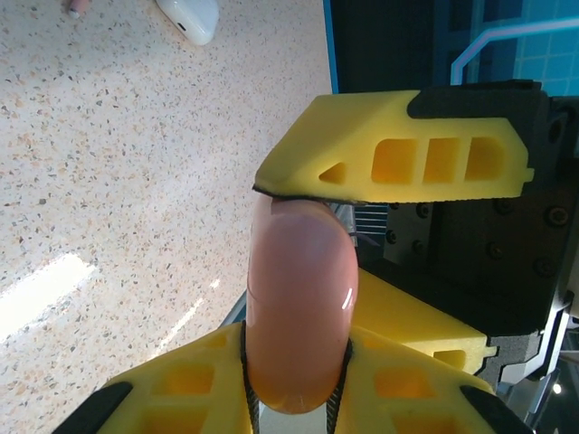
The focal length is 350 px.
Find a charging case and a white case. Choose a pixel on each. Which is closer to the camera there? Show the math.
Charging case: at (298, 299), depth ~ 6.1 cm
White case: at (185, 18), depth ~ 26.3 cm
Depths: 6.1 < 26.3
Answer: charging case
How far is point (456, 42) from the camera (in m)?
0.591
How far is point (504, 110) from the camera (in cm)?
8.2
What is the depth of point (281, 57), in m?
0.447
